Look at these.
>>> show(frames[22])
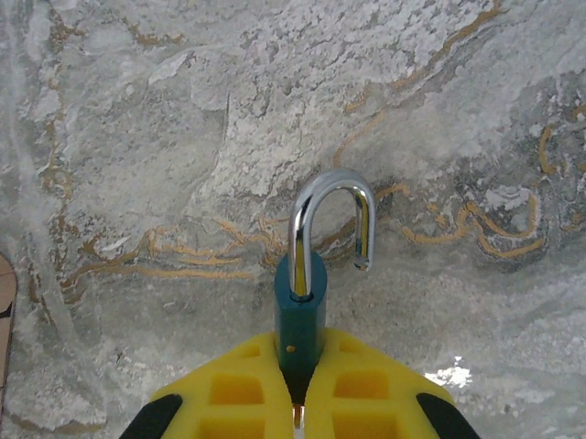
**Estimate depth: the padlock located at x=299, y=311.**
~7.2 centimeters

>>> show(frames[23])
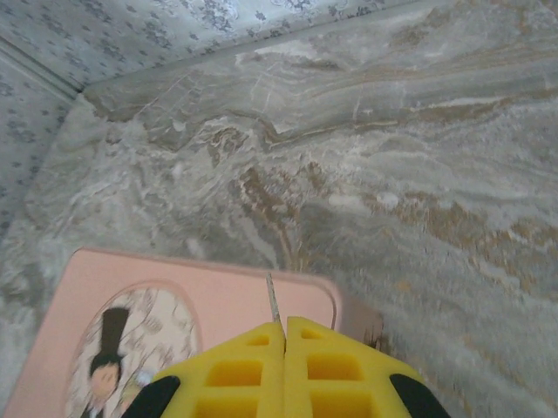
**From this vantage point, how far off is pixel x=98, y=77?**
~60.2 centimeters

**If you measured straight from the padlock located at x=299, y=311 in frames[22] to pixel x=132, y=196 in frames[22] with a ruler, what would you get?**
~7.1 centimeters

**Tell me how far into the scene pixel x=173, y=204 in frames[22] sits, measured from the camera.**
~11.2 centimeters

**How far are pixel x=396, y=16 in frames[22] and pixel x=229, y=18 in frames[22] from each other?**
~4.8 centimeters

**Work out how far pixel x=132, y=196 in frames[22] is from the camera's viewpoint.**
~11.3 centimeters

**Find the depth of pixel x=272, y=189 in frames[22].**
~10.7 centimeters

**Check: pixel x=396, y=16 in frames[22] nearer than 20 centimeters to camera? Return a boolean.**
true

